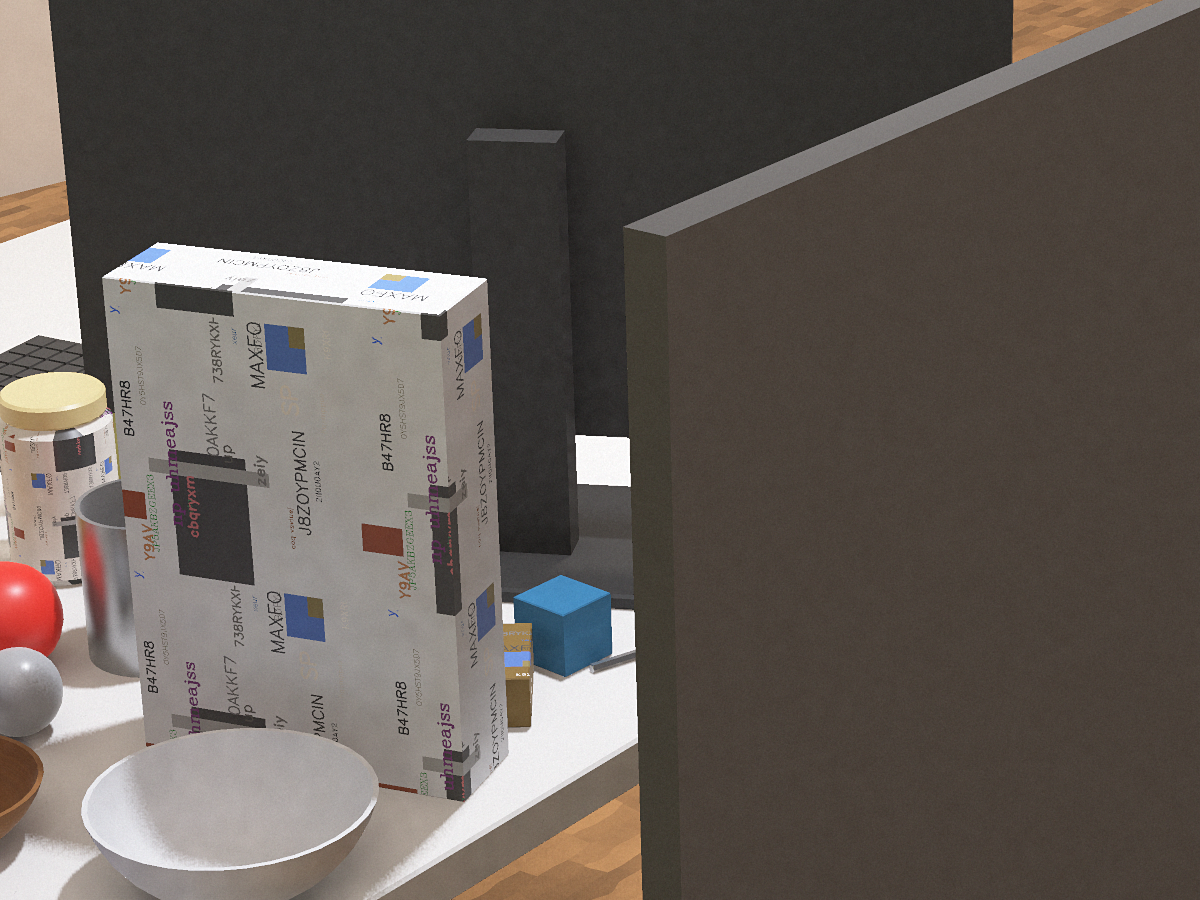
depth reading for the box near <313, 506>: 5.7 ft
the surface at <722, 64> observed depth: 6.3 ft
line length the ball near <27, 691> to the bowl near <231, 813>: 0.5 ft
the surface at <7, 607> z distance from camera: 6.2 ft
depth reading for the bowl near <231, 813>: 5.7 ft
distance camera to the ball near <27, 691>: 6.0 ft
